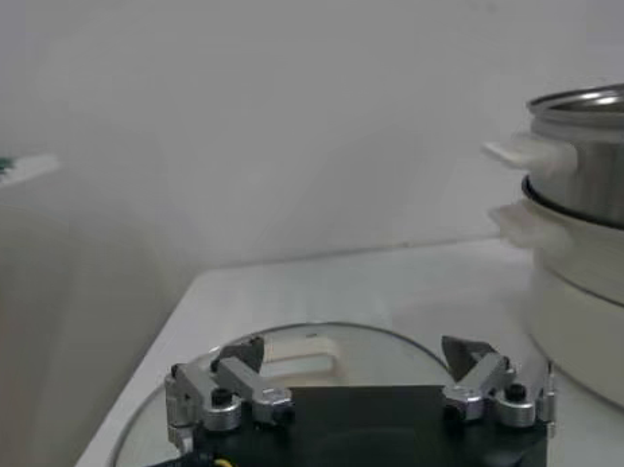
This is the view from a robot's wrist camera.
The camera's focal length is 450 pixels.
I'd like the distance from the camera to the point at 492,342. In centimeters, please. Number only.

42.0

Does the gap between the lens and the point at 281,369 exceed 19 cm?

yes

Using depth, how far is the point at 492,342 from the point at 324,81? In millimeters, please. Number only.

397

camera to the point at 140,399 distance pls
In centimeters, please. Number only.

41.1

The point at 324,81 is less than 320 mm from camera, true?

no

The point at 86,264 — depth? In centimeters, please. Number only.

71.0

